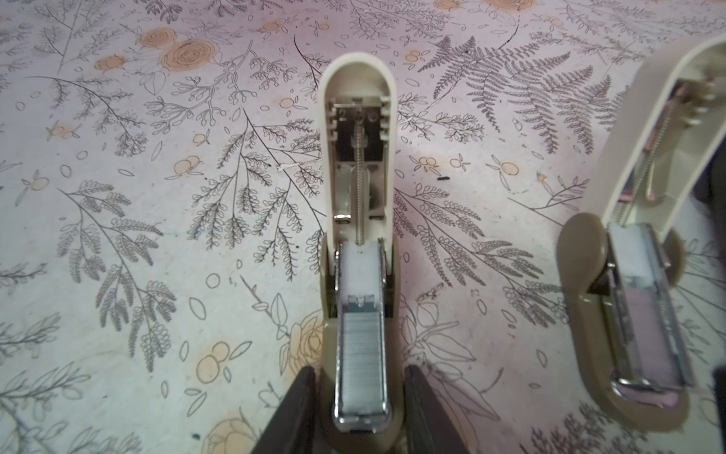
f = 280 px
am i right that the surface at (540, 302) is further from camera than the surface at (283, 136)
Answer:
no
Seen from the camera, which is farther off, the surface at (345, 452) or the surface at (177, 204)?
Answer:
the surface at (177, 204)
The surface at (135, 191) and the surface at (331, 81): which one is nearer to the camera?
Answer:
the surface at (331, 81)
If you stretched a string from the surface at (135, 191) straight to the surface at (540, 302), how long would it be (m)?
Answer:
about 0.194 m
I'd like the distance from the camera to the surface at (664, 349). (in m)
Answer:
about 0.090 m
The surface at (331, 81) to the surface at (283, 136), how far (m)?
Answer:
about 0.097 m
